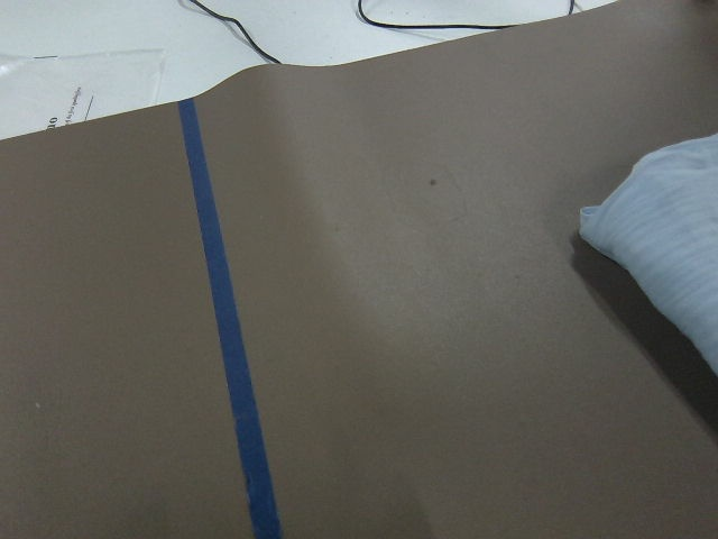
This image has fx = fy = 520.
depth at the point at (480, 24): 21.7 in
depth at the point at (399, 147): 11.9 in
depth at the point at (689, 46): 13.5 in
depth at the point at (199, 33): 22.0 in
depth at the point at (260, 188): 11.3 in
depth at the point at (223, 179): 11.5 in
